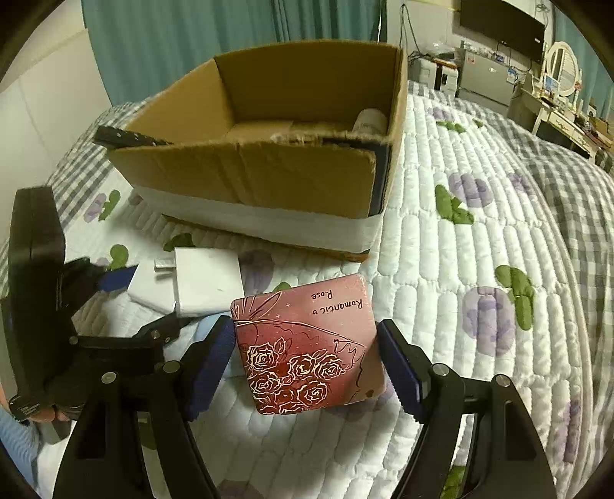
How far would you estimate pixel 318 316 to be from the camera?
11.2cm

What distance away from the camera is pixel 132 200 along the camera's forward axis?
242mm

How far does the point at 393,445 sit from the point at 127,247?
30.3 centimetres

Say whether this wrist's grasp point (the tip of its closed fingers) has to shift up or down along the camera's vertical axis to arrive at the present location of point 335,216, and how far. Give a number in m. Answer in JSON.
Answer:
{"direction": "up", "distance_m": 0.059}

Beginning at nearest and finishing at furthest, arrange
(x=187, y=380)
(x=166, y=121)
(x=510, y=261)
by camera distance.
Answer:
(x=187, y=380), (x=510, y=261), (x=166, y=121)

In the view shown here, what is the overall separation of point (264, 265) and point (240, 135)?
19.7 cm

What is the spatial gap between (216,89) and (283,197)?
23.7 cm

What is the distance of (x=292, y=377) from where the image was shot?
10.6cm

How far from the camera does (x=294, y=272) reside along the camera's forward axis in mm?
186

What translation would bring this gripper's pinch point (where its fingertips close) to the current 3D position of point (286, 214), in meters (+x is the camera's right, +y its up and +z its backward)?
(-0.013, 0.062, -0.010)

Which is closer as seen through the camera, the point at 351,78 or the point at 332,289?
the point at 332,289

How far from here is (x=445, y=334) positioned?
0.127 meters

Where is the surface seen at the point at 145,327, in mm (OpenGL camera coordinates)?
(-114, -49, -134)

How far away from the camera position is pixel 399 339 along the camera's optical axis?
0.296 ft

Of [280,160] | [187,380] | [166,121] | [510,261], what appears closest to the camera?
[187,380]

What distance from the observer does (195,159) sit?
0.110 meters

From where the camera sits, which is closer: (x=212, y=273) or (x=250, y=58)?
(x=212, y=273)

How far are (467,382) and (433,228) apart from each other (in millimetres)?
135

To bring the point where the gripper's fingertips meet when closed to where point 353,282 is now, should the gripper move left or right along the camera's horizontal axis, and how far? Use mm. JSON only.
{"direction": "right", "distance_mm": 22}

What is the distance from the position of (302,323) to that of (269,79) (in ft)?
0.905

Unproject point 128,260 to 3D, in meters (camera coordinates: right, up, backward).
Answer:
(-0.194, -0.003, -0.204)

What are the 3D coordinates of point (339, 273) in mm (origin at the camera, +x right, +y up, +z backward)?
(25, -12, -177)

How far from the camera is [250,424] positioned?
0.124 metres

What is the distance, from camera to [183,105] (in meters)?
0.197

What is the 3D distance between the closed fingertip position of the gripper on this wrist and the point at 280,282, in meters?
0.061

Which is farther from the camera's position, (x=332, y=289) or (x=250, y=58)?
(x=250, y=58)

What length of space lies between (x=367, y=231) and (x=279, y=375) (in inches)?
3.74
